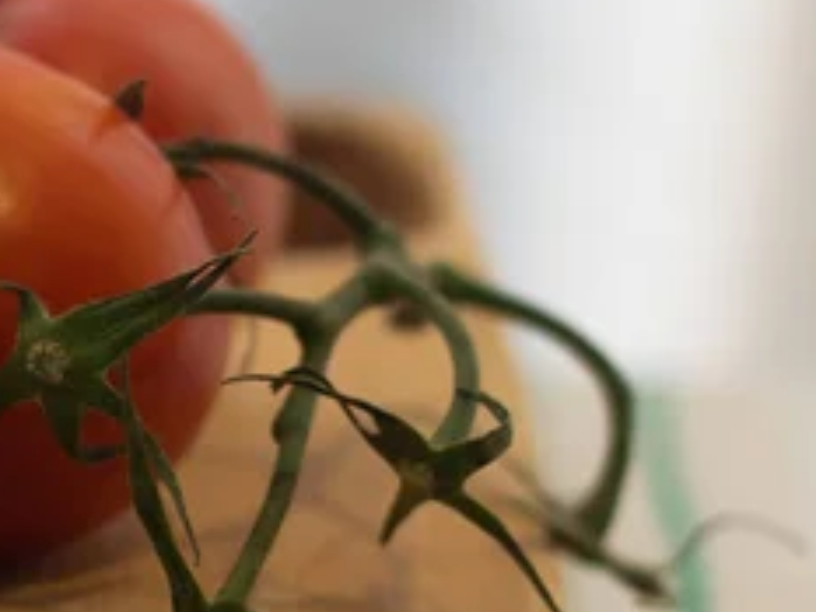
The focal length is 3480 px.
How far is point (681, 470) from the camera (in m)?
0.601
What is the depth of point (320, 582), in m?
0.440
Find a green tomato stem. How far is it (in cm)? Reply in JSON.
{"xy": [292, 438], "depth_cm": 42.2}
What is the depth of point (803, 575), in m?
0.556
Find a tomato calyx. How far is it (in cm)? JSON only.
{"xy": [68, 365], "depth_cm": 39.3}
